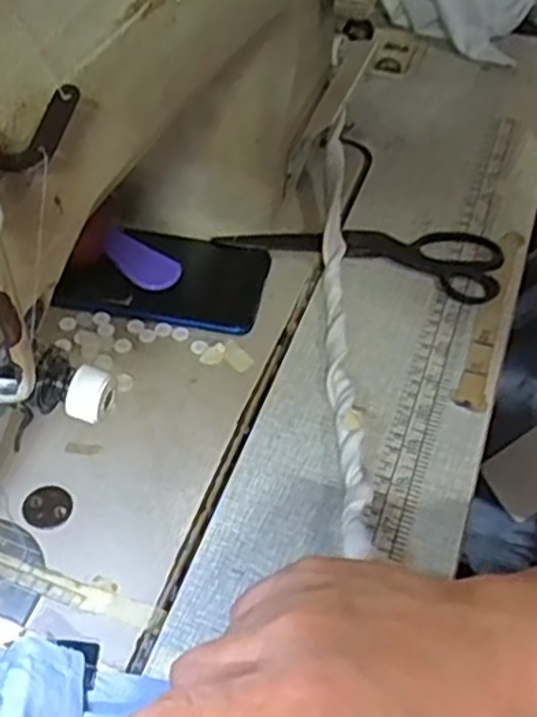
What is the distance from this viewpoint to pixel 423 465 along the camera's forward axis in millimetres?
420

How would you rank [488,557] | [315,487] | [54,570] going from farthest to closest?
1. [488,557]
2. [315,487]
3. [54,570]

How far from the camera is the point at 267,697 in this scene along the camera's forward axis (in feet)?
0.787

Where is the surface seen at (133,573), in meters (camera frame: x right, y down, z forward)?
(-0.063, 0.101, 0.362)

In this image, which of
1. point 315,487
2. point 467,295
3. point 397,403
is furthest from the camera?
point 467,295

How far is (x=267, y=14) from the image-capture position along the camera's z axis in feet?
1.397

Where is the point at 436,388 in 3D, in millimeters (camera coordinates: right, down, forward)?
(88, 18, 456)

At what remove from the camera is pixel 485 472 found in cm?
65.1

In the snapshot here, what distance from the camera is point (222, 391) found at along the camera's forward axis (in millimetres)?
441

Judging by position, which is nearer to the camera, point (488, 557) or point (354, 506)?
point (354, 506)

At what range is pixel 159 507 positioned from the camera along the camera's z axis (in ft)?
1.268

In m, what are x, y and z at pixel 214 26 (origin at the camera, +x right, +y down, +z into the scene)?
(-0.025, -0.137, 0.346)

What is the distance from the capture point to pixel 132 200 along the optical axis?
0.506 m

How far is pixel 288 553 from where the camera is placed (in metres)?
0.376

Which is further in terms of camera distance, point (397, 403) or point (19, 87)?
point (397, 403)

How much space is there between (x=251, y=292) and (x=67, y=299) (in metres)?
0.117

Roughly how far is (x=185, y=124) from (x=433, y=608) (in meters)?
0.296

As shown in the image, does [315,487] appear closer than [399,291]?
Yes

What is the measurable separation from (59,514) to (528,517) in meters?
0.394

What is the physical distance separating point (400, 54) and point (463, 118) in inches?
3.87

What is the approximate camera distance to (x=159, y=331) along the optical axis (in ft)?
1.528

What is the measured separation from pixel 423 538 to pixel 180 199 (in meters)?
0.247
